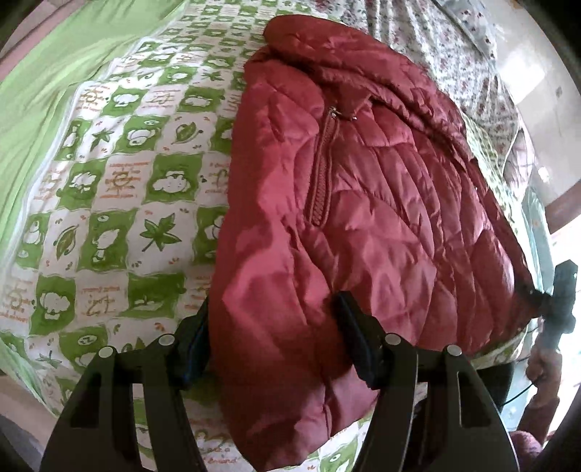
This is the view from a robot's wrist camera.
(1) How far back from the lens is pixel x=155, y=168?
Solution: Roughly 14.4 cm
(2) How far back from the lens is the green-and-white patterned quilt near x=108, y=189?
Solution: Roughly 12.6 cm
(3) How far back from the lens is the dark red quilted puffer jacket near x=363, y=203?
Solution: Roughly 16.2 cm
